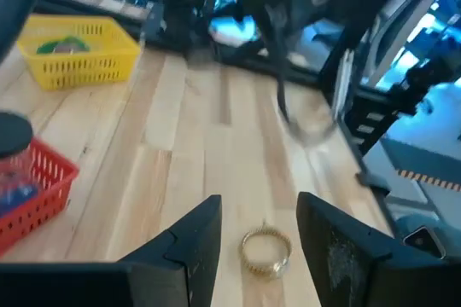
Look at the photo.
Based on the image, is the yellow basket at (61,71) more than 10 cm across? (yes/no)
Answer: Yes.
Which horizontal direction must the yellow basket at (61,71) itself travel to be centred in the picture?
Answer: Right.
